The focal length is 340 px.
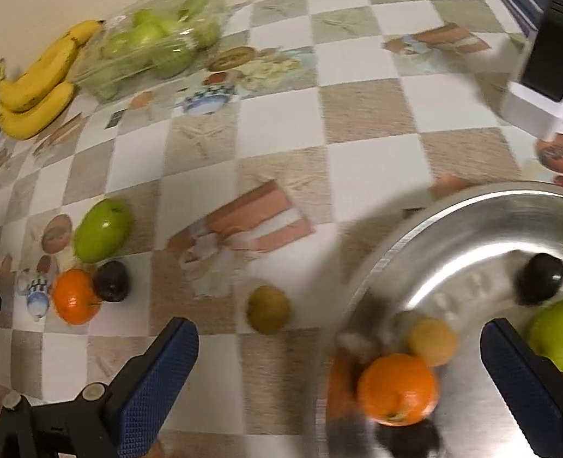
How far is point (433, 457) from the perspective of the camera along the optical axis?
12.1 cm

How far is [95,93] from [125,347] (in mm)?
276

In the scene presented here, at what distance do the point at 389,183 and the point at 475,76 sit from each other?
134 mm

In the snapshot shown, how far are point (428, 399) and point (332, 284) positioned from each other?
0.085 metres

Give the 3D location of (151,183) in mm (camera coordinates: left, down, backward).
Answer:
(107, -36, -257)

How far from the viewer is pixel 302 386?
0.170 metres

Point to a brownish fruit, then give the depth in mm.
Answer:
[269,308], 170 mm

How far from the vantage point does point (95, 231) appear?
0.216 metres

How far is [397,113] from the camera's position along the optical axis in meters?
0.224

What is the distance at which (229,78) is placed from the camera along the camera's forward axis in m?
0.284

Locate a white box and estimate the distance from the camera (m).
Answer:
(534, 109), 0.172 m

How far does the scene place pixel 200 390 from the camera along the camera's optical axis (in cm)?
18.4

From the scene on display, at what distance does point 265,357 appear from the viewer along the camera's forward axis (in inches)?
7.16

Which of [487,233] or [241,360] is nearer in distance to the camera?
[487,233]

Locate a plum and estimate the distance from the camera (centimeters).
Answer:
(113,281), 20.8 centimeters

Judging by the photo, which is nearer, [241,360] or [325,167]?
[241,360]

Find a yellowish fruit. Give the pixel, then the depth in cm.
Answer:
[431, 341], 14.4 cm

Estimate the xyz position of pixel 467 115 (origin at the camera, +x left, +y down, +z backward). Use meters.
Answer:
(-0.136, -0.085, -0.209)

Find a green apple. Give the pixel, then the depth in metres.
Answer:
(103, 229), 0.216 metres

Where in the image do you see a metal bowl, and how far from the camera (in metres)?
(475, 199), 0.152 metres

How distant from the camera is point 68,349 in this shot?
0.220m

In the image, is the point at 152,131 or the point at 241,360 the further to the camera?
the point at 152,131

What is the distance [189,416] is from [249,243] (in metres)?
0.118
